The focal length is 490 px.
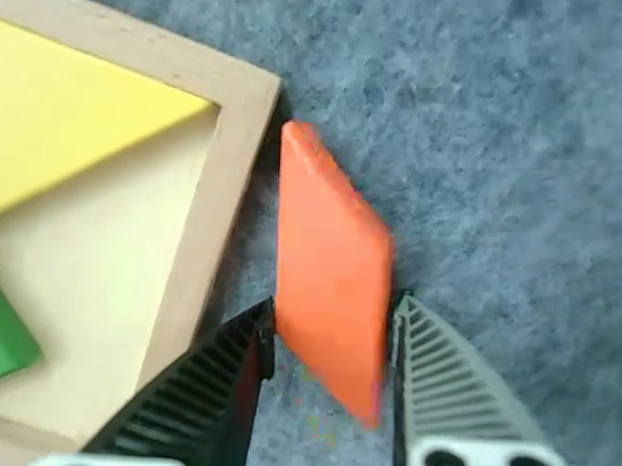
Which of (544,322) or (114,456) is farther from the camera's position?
(544,322)

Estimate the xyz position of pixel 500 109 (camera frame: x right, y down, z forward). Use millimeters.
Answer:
(41, -27, 108)

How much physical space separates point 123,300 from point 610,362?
0.409 ft

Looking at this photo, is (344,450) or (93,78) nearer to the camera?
(93,78)

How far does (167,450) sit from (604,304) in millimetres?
105

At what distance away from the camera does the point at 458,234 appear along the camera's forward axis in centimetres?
11.7

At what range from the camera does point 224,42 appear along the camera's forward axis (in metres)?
0.107

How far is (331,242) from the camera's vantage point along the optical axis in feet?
0.350

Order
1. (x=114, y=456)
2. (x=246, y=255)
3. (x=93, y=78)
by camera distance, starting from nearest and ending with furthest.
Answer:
(x=114, y=456), (x=93, y=78), (x=246, y=255)

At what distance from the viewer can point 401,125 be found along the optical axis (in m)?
0.110

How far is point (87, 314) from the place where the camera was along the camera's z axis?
0.415ft

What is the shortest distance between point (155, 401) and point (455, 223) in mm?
76

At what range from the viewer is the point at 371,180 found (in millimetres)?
114

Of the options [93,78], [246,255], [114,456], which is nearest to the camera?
[114,456]

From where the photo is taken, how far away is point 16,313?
12.5cm

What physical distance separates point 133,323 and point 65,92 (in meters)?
0.059

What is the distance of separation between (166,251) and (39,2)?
58 millimetres

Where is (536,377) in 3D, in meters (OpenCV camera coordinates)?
(0.058, 0.037, 0.127)

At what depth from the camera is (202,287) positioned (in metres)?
0.115

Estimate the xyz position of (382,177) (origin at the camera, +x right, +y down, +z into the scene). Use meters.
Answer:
(0.017, -0.013, 0.114)

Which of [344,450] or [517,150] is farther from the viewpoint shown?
[344,450]

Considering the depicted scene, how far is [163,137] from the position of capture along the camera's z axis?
110mm
